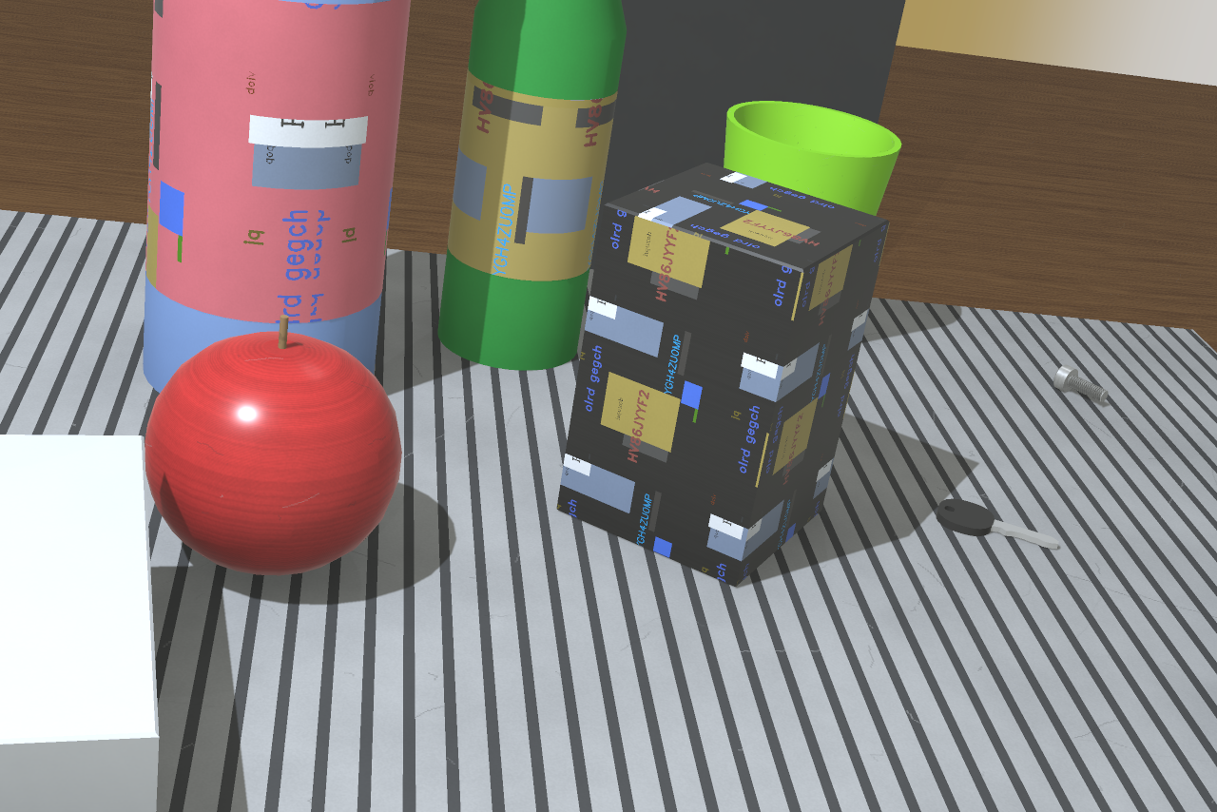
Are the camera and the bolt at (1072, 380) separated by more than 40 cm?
yes
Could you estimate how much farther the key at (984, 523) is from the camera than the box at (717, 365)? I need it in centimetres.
around 8.5 cm
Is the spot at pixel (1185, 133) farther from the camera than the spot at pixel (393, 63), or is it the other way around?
the spot at pixel (1185, 133)
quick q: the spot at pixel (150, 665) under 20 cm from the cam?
no
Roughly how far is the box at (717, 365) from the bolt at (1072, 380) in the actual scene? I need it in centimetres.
around 27.5 cm
